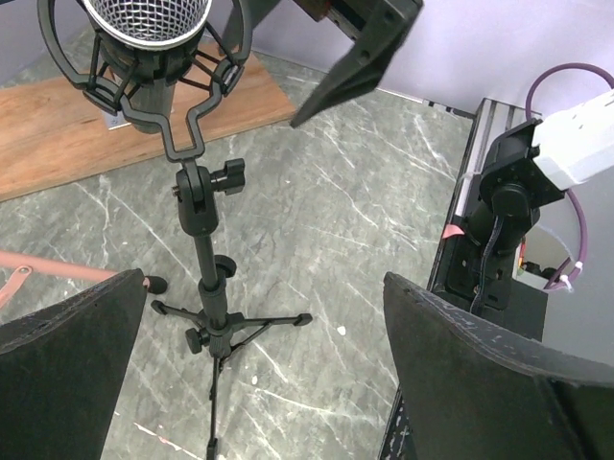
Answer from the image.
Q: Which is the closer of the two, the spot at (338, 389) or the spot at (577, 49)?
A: spot at (338, 389)
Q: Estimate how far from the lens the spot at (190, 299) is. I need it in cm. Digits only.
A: 45.0
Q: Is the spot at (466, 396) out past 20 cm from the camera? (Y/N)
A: N
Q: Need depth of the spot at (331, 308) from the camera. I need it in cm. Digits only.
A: 46.3
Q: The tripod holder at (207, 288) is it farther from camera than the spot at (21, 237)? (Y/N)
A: N
